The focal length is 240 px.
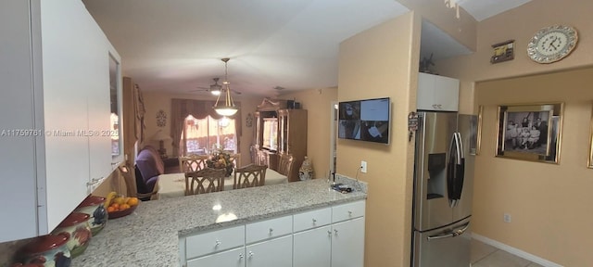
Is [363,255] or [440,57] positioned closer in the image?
[363,255]

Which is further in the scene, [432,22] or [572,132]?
[572,132]

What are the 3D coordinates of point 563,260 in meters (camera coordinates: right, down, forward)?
(2.84, 1.36, 2.57)

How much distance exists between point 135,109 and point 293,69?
7.39 ft

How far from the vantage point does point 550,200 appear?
2672 millimetres

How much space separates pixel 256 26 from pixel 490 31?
2.39 metres

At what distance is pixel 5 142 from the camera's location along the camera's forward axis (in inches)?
25.7

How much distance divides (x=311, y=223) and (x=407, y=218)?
787mm

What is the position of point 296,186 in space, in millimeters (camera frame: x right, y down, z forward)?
(5, 552, 2502)

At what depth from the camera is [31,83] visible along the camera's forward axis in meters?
0.66

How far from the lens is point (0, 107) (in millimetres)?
651

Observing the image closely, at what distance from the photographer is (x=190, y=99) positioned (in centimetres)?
637

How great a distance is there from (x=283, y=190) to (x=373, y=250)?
1.01 meters

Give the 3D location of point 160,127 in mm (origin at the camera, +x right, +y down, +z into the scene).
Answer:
(-3415, -151, 6078)

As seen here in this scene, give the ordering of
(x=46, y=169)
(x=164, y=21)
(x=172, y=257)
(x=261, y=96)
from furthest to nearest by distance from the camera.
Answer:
(x=261, y=96), (x=164, y=21), (x=172, y=257), (x=46, y=169)

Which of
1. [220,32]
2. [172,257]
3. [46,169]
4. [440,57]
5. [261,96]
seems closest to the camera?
[46,169]

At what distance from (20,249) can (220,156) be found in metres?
2.62

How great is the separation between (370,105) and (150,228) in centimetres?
191

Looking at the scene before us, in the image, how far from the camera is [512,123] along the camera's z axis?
3012 millimetres

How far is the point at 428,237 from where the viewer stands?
6.91ft

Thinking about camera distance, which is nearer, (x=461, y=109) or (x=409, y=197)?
(x=409, y=197)

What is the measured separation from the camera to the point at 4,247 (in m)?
0.95

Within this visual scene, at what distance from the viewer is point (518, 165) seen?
116 inches
